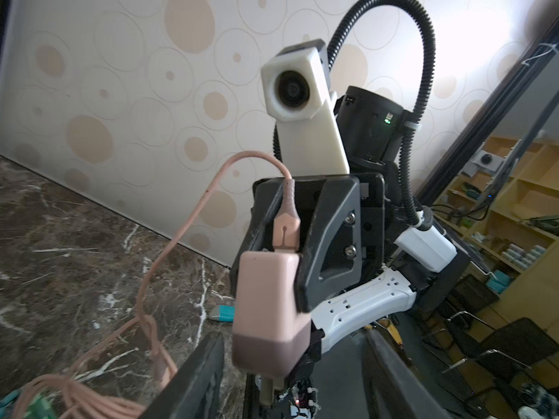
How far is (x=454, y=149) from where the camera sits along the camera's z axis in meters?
0.598

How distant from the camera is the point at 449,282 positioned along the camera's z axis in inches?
15.48

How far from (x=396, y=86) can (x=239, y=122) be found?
15.31 inches

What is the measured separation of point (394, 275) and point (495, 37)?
0.578 meters

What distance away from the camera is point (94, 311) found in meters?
0.378

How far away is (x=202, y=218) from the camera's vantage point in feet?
2.178

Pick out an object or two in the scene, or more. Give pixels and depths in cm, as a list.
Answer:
- pink charger (266, 289): 9.9 cm

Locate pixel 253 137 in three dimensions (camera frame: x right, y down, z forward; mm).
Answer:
(-65, -168, 592)

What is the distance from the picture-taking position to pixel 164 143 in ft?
1.948

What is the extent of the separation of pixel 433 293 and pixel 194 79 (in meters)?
0.642

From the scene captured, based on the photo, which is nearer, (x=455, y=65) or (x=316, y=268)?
(x=316, y=268)

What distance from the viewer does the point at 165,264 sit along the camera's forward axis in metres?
0.528

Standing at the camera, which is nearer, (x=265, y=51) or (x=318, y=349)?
(x=318, y=349)

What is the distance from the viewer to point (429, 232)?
34.2 cm

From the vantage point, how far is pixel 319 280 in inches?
4.34

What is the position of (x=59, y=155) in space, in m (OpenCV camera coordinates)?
(-0.533, -0.124, 0.599)

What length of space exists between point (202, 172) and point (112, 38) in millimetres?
313

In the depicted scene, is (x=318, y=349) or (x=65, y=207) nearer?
(x=318, y=349)
